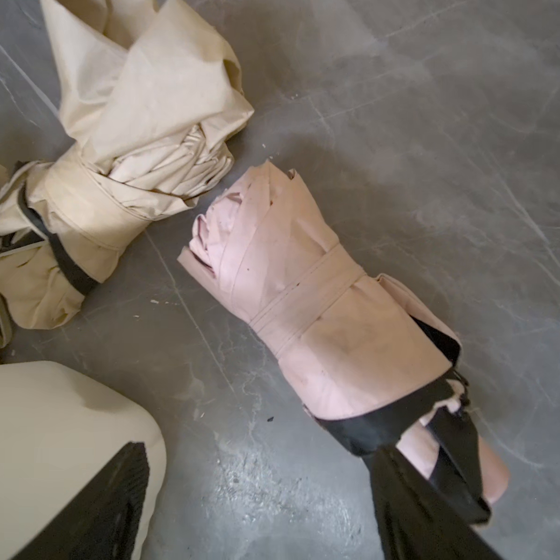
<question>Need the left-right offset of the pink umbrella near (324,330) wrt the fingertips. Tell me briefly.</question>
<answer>Estimate: 3.2 cm to the right.</answer>
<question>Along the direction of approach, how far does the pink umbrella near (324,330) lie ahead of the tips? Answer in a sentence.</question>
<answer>I'd say 5.9 cm.</answer>
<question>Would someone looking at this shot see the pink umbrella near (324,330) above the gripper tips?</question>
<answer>Yes.</answer>
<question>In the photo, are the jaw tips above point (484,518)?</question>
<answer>Yes.</answer>
